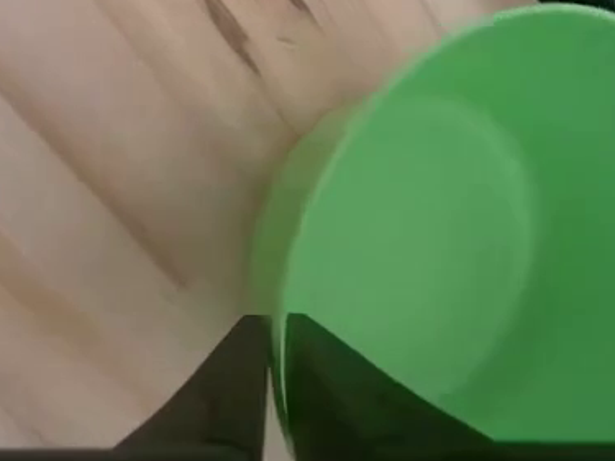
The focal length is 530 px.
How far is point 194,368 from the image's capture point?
13.6 centimetres

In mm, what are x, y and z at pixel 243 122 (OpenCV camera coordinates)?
(-16, -27, 133)

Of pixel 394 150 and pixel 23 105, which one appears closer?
pixel 23 105

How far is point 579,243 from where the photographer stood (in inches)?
6.47

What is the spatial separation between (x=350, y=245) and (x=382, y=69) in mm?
48

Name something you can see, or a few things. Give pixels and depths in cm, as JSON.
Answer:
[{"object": "green mini bowl", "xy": [494, 227], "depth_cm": 16.7}]

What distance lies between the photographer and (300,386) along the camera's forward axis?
0.289 ft

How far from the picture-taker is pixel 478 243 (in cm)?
16.7

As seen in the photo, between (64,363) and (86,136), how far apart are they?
0.177 ft

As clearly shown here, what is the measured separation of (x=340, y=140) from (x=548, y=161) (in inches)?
2.56

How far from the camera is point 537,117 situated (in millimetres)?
149

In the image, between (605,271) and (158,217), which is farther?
(605,271)

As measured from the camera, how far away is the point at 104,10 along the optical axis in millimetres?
114

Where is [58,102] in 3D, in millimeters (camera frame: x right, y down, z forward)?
(-55, -28, 112)

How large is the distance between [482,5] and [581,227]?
6.9 centimetres

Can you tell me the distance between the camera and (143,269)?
0.13 meters

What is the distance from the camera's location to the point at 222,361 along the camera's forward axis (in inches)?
3.10

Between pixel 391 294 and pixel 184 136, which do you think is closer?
pixel 184 136
